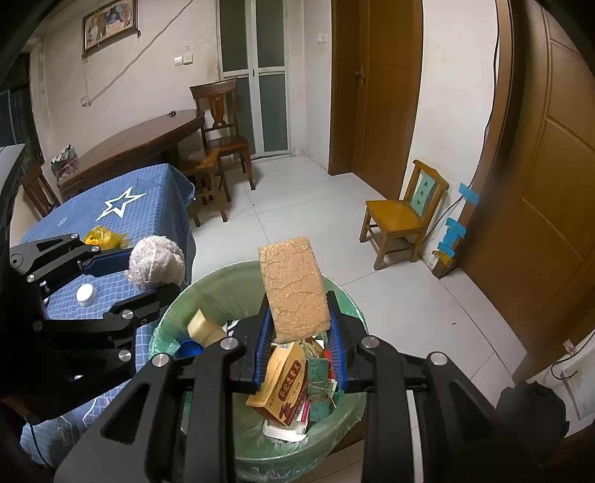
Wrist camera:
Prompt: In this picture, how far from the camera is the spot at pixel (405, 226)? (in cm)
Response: 98

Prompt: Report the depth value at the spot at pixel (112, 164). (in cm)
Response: 74

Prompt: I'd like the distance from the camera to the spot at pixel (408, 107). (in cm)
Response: 107

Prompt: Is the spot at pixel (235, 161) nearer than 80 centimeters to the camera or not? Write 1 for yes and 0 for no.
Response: 0

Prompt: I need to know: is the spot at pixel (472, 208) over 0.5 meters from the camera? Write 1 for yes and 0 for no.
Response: 1

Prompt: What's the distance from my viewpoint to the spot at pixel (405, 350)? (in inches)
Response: 31

